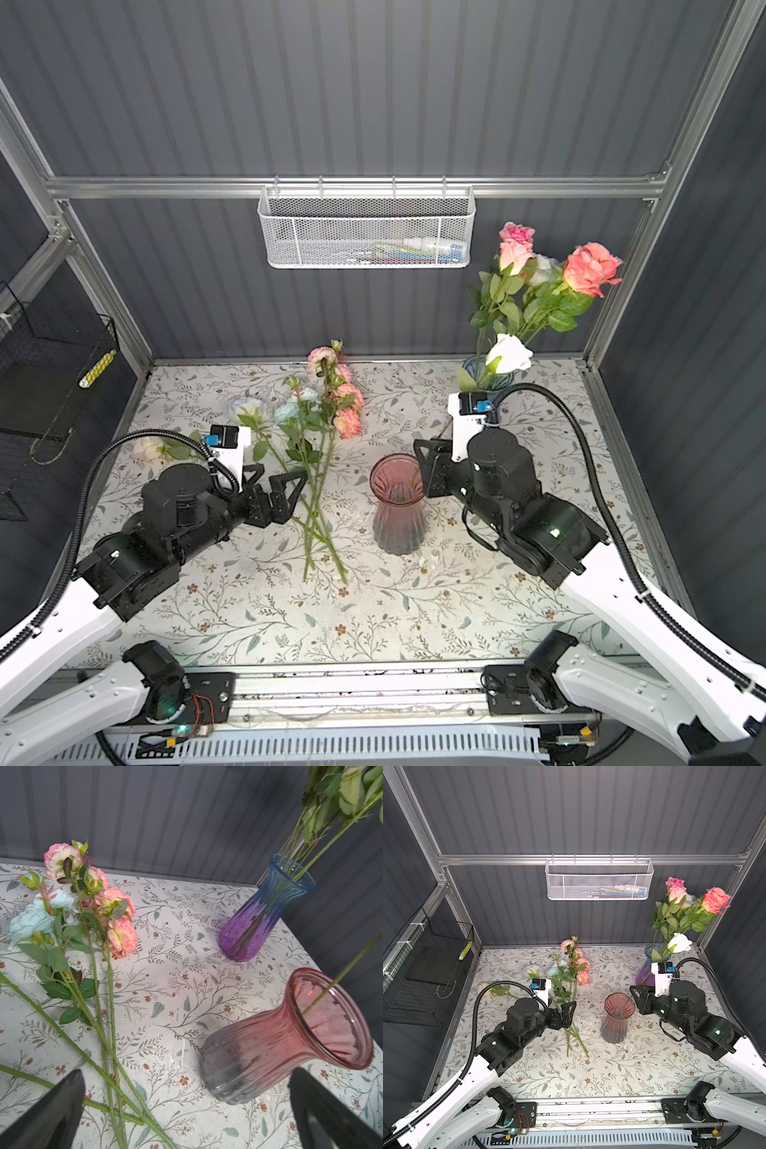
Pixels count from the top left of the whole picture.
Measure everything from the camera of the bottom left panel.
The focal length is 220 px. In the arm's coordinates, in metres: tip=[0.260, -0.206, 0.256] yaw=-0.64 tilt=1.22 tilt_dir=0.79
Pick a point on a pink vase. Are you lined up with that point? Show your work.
Pink vase: at (278, 1047)
Going straight down, the gripper lands at: (112, 1135)
Gap right in the picture: about 0.139 m
Gap up in the picture: about 0.061 m
Picture right, in the arm's axes = (cos(yaw), sin(yaw)) = (cos(-0.64), sin(-0.64)) = (0.802, -0.597)
Picture up, in the arm's axes = (-sin(yaw), cos(yaw)) = (0.597, 0.802)
Move = gap right * picture right + gap up * picture up = 0.139 * (0.802, -0.597) + 0.061 * (0.597, 0.802) = (0.148, -0.034) m
Goal = tip + move = (0.260, -0.206) + (0.148, -0.034) = (0.408, -0.240) m
Length of the move = sqrt(0.148^2 + (-0.034)^2) = 0.152 m
Lined up (within 0.02 m)? 0.152 >= 0.02, so no
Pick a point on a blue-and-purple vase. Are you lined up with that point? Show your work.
Blue-and-purple vase: at (255, 925)
Going straight down, the gripper lands at: (112, 1135)
Gap right in the picture: about 0.215 m
Gap up in the picture: about 0.334 m
Picture right, in the arm's axes = (cos(yaw), sin(yaw)) = (cos(-0.64), sin(-0.64)) = (0.802, -0.597)
Picture up, in the arm's axes = (-sin(yaw), cos(yaw)) = (0.597, 0.802)
Move = gap right * picture right + gap up * picture up = 0.215 * (0.802, -0.597) + 0.334 * (0.597, 0.802) = (0.372, 0.140) m
Goal = tip + move = (0.260, -0.206) + (0.372, 0.140) = (0.632, -0.066) m
Length of the move = sqrt(0.372^2 + 0.140^2) = 0.397 m
Lined up (within 0.02 m)? 0.397 >= 0.02, so no
